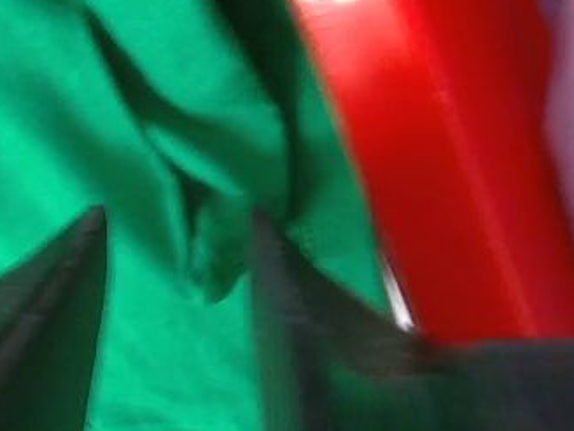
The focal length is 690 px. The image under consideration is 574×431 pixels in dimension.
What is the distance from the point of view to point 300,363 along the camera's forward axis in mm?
75

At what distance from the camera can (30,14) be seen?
17.1cm

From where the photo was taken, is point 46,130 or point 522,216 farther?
point 46,130

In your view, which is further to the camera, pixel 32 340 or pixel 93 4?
pixel 93 4

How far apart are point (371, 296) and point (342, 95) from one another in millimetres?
106

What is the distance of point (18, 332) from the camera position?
8.1 cm

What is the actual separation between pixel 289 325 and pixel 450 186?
0.026m

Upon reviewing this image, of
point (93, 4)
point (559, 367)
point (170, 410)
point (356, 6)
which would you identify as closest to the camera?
point (559, 367)

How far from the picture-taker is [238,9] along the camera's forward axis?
0.155 metres

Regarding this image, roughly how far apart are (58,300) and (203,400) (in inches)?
4.89

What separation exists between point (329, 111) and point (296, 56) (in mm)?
15

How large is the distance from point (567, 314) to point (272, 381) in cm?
3.9

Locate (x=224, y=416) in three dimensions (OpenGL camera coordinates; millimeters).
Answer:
(-19, -59, -211)

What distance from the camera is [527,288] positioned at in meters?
0.081

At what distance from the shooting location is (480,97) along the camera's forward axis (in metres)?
0.080

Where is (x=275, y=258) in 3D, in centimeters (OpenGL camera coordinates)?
(-0.2, -0.7, -11.3)

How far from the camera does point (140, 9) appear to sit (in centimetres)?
15.5

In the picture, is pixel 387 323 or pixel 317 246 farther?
pixel 317 246

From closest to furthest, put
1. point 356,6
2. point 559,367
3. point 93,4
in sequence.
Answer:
point 559,367 < point 356,6 < point 93,4

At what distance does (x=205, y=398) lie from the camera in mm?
213

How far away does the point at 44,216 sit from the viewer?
198 millimetres

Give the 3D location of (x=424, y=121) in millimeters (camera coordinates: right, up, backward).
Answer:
(15, 10, -76)

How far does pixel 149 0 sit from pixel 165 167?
0.044 meters
